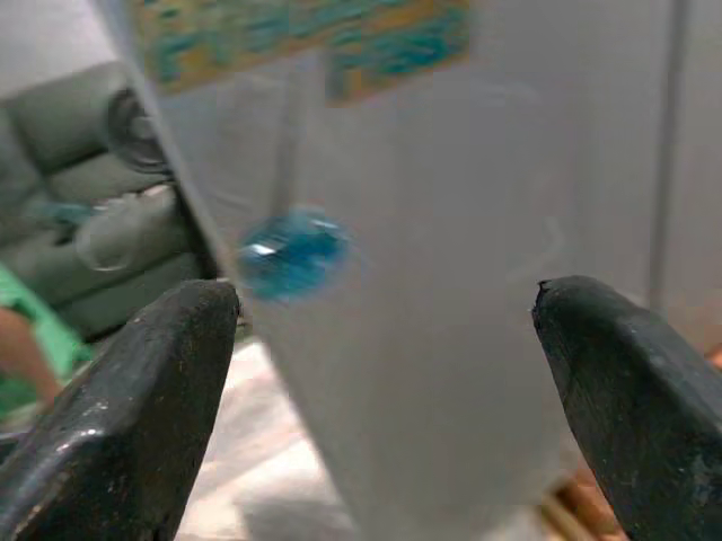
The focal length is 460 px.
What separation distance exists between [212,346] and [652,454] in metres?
0.072

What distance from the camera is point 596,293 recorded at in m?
0.082

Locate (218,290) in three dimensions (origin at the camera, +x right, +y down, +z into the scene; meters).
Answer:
(-0.028, 0.005, 0.093)

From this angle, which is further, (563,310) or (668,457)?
(563,310)

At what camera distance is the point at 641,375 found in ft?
0.215

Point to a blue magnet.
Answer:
[291,250]

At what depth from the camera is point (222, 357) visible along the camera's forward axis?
0.299ft

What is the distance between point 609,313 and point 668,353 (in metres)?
0.012

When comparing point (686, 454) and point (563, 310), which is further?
point (563, 310)

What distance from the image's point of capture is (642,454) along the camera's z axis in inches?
2.60

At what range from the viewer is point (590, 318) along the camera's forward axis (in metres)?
0.079

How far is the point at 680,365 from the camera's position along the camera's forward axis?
0.062 metres

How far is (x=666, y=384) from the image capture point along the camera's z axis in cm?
6.2

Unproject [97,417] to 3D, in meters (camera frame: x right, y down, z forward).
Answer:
(-0.032, 0.019, 0.057)

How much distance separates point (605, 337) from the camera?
7.4cm

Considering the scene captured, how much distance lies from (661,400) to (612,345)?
0.012 metres

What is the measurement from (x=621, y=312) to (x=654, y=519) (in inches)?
1.20
